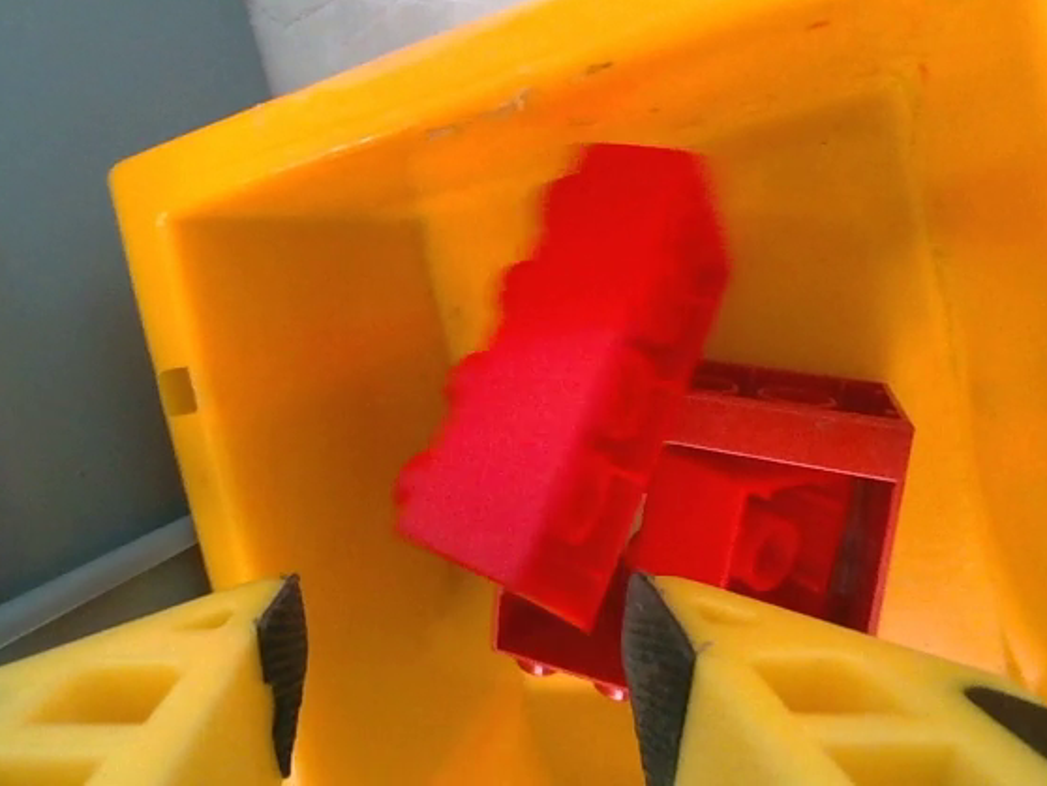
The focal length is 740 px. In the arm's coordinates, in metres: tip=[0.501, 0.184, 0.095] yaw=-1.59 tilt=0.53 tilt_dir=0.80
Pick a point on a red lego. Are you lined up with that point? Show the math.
Red lego: pixel (582, 383)
Going straight down, the gripper lands at: (497, 577)
Gap right in the image ≈ 0.009 m
Gap up in the image ≈ 0.026 m
Image right, in the arm's axes = (cos(yaw), sin(yaw)) = (cos(-1.59), sin(-1.59)) = (-0.019, -1.000)
Image up, in the arm's axes = (-sin(yaw), cos(yaw)) = (1.000, -0.019)
Move = gap right × image right + gap up × image up = 0.009 × (-0.019, -1.000) + 0.026 × (1.000, -0.019) = (0.026, -0.009) m
New position = tip + move = (0.501, 0.184) + (0.026, -0.009) = (0.527, 0.175) m
Length of the move = √(0.026² + (-0.009)²) = 0.028 m
Lined up (within 0.02 m)? 0.028 ≥ 0.02, so no
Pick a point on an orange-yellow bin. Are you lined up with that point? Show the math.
Orange-yellow bin: pixel (329, 353)
Going straight down, the gripper lands at: (497, 577)
Gap right in the image ≈ -0.037 m
Gap up in the image ≈ 0.028 m
Image right, in the arm's axes = (cos(yaw), sin(yaw)) = (cos(-1.59), sin(-1.59)) = (-0.019, -1.000)
Image up, in the arm's axes = (-sin(yaw), cos(yaw)) = (1.000, -0.019)
Move = gap right × image right + gap up × image up = -0.037 × (-0.019, -1.000) + 0.028 × (1.000, -0.019) = (0.029, 0.036) m
New position = tip + move = (0.501, 0.184) + (0.029, 0.036) = (0.530, 0.220) m
Length of the move = √(0.029² + 0.036²) = 0.046 m
Lined up (within 0.02 m)? 0.046 ≥ 0.02, so no
